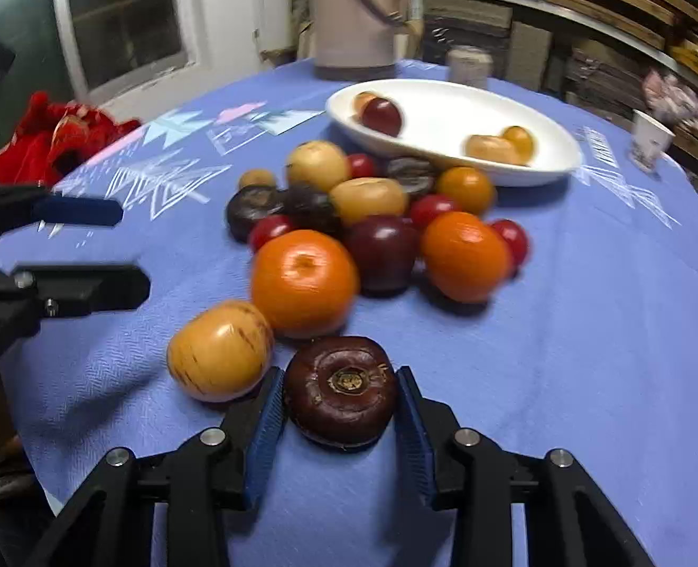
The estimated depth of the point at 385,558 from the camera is 0.08 meters.
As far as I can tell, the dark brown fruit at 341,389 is 0.11 meters from the camera.
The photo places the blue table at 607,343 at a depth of 0.14 meters.
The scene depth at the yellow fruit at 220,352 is 0.11 meters.
